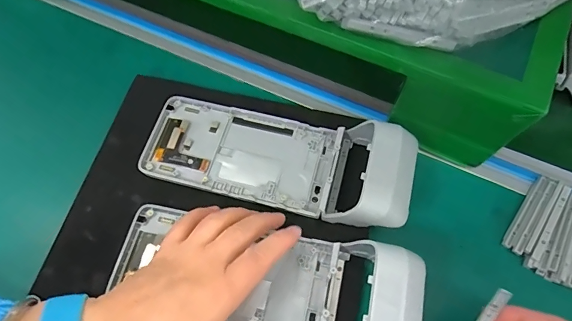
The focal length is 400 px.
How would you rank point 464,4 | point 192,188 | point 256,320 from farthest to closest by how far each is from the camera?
point 192,188, point 256,320, point 464,4

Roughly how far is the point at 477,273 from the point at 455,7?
8.34 inches

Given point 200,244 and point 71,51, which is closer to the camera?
point 200,244

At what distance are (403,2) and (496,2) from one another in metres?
0.06

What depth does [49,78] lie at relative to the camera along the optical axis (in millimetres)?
961

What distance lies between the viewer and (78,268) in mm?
321

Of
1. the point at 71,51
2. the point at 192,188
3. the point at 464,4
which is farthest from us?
the point at 71,51

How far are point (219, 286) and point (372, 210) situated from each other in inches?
4.64

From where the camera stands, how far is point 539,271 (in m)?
0.32

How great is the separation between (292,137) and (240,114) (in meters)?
0.05

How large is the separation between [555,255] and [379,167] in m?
0.16

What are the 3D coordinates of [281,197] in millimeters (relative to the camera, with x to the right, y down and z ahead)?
(-4, 30, 327)

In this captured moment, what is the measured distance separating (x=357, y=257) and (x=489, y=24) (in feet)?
0.63

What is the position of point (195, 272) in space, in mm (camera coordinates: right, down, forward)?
(-56, 69, 245)

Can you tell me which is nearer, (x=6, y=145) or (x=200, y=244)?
(x=200, y=244)

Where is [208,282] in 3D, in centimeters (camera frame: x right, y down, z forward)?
(-4.7, 7.4, 24.0)

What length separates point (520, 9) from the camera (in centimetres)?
27.0

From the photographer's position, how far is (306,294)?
11.74 inches

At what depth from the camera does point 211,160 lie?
0.35m

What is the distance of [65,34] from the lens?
36.90 inches

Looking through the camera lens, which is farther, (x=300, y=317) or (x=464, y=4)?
(x=300, y=317)

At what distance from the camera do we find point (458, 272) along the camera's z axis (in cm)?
33.4

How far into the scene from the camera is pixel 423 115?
0.33 m
